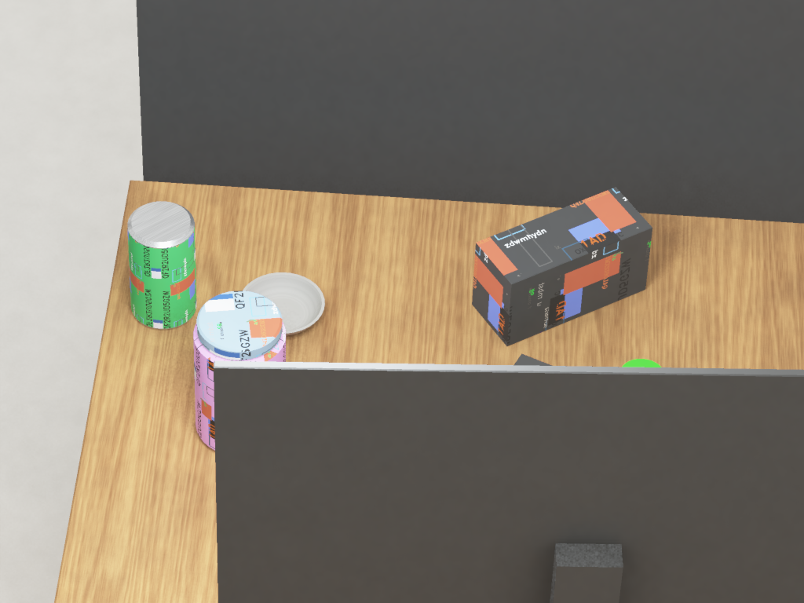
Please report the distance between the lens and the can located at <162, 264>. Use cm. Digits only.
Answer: 316
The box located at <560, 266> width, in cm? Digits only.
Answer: 11
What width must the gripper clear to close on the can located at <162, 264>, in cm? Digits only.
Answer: 6
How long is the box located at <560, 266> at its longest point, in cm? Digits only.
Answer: 20
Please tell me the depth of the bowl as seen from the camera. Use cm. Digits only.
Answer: 326
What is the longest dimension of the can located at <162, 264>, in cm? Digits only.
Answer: 13
